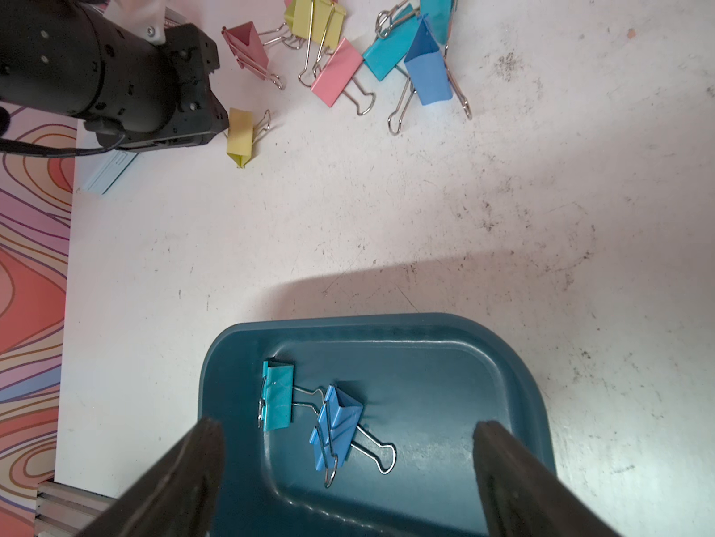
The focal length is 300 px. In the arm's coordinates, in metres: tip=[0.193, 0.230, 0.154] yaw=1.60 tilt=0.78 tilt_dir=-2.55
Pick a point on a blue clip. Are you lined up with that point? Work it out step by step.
Blue clip: pixel (276, 392)
Spot straight below the gripper: (447, 374)
Gap right in the image ~ -0.146 m
Gap up in the image ~ -0.023 m
Image right, in the arm's axes = (cos(yaw), sin(yaw)) = (cos(1.60), sin(1.60)) = (-0.029, 1.000)
Image up, in the arm's axes = (-sin(yaw), cos(yaw)) = (-1.000, -0.029)
Move = gap right * image right + gap up * image up = -0.146 * (-0.029, 1.000) + (-0.023) * (-1.000, -0.029) = (0.027, -0.145) m
Target = tip + move = (0.193, 0.230) + (0.027, -0.145) = (0.220, 0.085) m
Distance to move = sqrt(0.027**2 + (-0.145)**2) = 0.147 m
Lined up (within 0.02 m)? 0.147 >= 0.02, so no
